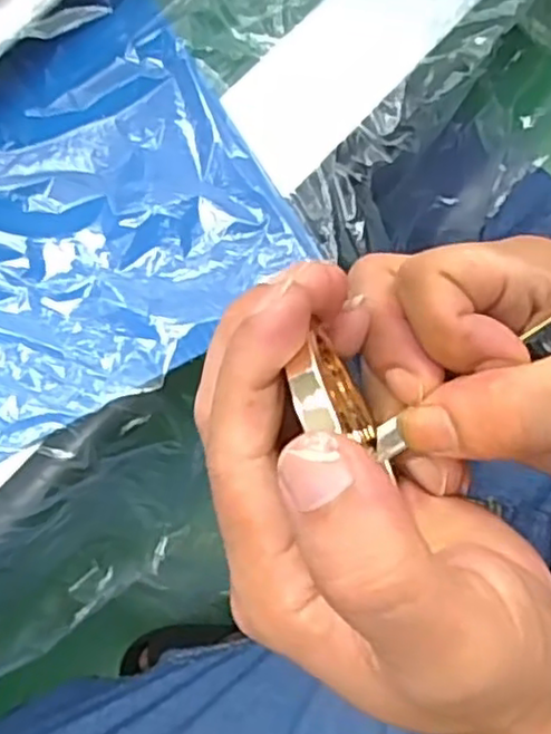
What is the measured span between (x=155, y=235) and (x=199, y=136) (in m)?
0.044

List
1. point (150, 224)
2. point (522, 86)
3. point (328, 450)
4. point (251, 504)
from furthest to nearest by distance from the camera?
point (522, 86) → point (150, 224) → point (251, 504) → point (328, 450)

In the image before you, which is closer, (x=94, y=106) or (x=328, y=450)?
(x=328, y=450)

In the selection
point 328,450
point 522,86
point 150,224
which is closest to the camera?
point 328,450

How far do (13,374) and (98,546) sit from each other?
0.363 ft

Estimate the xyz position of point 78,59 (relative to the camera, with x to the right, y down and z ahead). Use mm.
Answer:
(-74, -116, 270)

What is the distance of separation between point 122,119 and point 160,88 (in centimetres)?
2.0

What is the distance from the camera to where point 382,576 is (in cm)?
14.7

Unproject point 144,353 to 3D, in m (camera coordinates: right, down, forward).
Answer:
(-0.045, -0.005, 0.258)

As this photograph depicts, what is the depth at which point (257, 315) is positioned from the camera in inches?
6.80

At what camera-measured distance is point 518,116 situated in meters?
0.380

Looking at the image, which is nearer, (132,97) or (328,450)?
(328,450)

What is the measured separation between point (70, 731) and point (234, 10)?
338 mm

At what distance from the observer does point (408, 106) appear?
0.290 meters

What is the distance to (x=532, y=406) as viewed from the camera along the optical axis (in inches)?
7.98

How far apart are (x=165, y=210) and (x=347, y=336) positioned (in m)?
0.088

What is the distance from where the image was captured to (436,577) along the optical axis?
154 mm

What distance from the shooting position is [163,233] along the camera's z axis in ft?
0.881

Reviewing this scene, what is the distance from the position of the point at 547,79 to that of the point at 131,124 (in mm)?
210

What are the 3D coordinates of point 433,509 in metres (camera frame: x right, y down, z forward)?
(0.044, 0.039, 0.225)

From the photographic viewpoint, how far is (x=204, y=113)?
0.280 metres

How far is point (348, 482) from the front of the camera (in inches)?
6.06

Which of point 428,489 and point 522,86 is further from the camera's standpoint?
point 522,86
